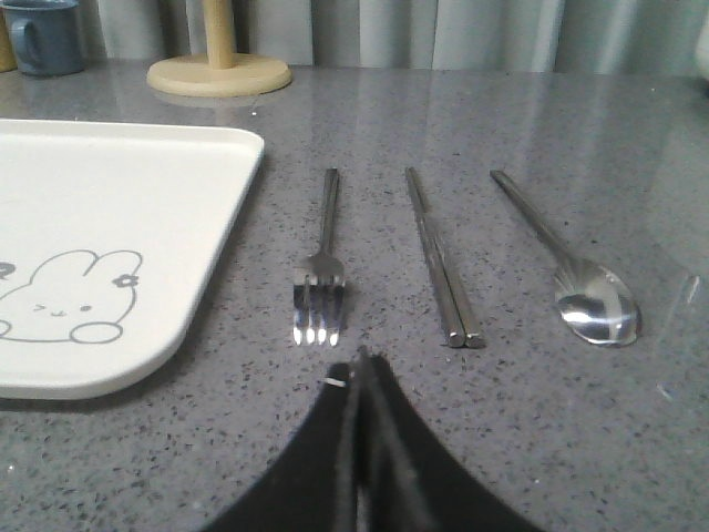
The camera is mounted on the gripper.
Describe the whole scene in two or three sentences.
A speckled grey countertop holds a white tray with a cartoon animal drawing on the left, and a metal fork, a pair of metal chopsticks and a metal spoon laid out beside it. A round wooden base with a post and a blue mug stand at the back. A dark, blurry gripper reaches in from the bottom edge.
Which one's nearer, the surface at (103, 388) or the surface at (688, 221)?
the surface at (103, 388)
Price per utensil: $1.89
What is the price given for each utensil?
The price given for each utensil is $1.89.
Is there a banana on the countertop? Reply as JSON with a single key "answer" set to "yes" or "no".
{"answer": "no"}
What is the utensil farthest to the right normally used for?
It is normally used for scooping up and eating food such as soup.
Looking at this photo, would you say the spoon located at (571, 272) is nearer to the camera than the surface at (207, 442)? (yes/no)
no
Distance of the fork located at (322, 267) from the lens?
26.0 cm
